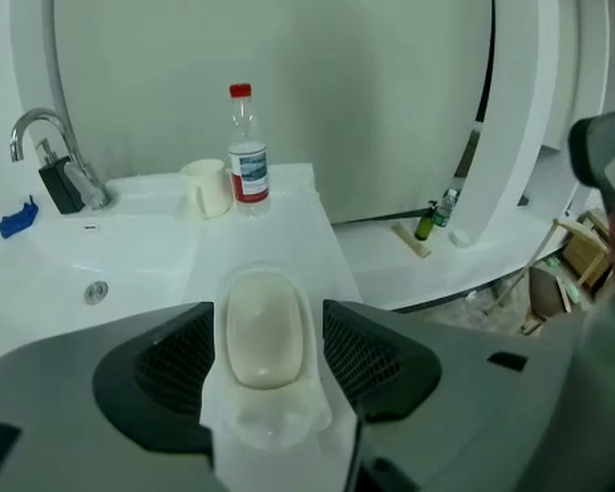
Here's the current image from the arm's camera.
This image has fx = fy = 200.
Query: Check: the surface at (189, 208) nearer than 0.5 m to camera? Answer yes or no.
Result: yes
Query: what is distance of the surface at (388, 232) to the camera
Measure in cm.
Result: 94.4 cm
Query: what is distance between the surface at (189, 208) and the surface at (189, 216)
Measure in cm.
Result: 2.6 cm
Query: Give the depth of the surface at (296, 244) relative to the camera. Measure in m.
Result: 0.334 m
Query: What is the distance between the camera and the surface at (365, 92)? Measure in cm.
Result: 52.8 cm
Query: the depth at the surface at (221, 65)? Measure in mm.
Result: 384 mm
